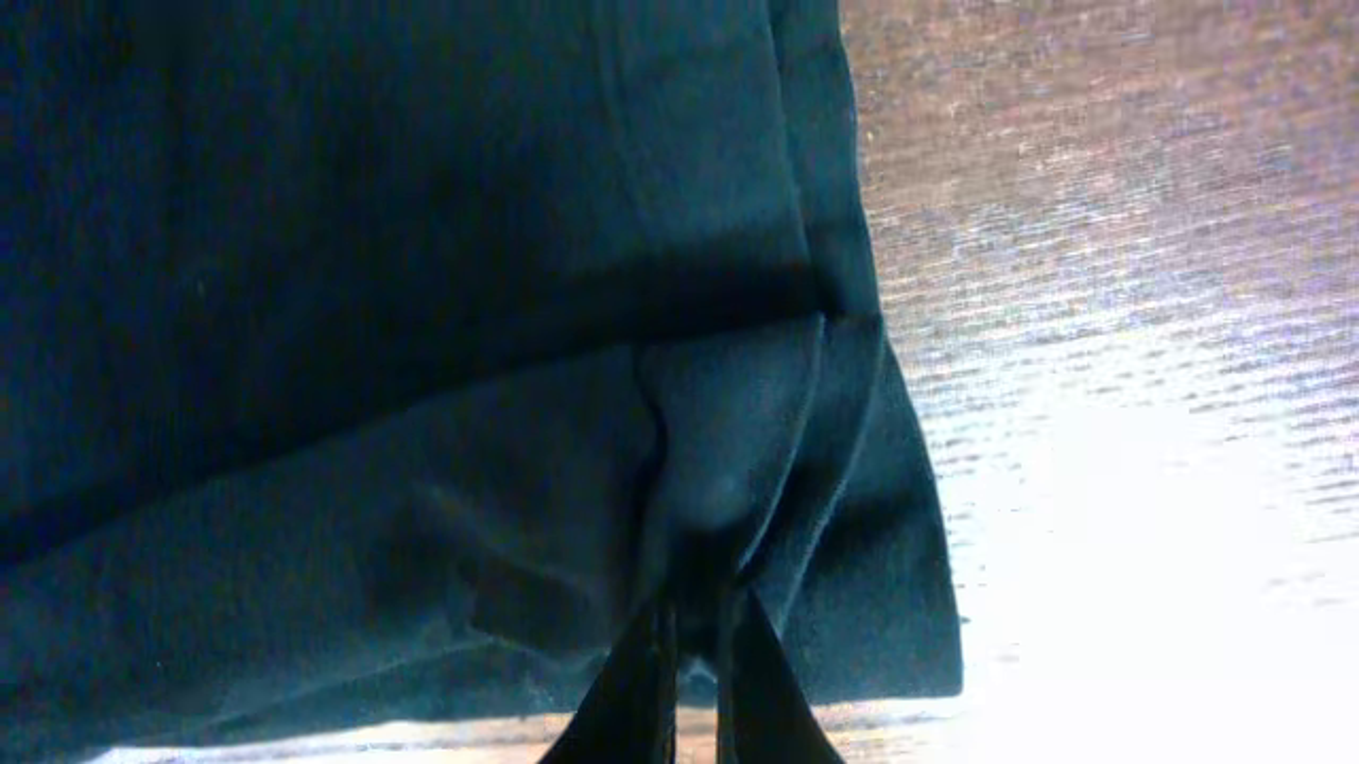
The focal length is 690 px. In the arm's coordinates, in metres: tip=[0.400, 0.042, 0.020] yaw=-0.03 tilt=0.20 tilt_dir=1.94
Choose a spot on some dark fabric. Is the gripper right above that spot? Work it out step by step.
Dark fabric: at (451, 378)
Going straight down, the gripper lands at: (681, 569)
Offset right in the image ≈ -0.039 m
Offset up in the image ≈ 0.029 m
Image right, in the arm's axes = (cos(yaw), sin(yaw)) = (cos(-0.03), sin(-0.03)) = (1.000, -0.030)
Image up, in the arm's axes = (-sin(yaw), cos(yaw)) = (0.030, 1.000)
Move = offset right * image right + offset up * image up = -0.039 * (1.000, -0.030) + 0.029 * (0.030, 1.000) = (-0.038, 0.030) m
New position = tip + move = (0.400, 0.042) + (-0.038, 0.030) = (0.362, 0.072) m
Distance to move = sqrt((-0.038)^2 + 0.030^2) = 0.048 m
Lined up (within 0.02 m)? 0.048 >= 0.02, so no
